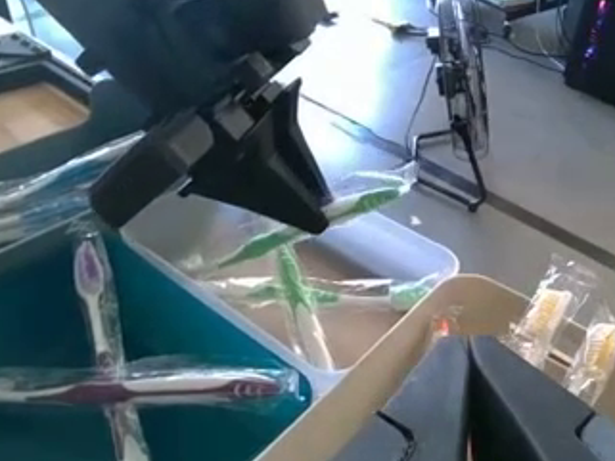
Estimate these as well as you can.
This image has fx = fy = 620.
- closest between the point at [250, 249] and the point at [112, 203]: The point at [112, 203].
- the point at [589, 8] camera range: 257.5 centimeters.
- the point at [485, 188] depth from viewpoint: 206.2 centimeters.
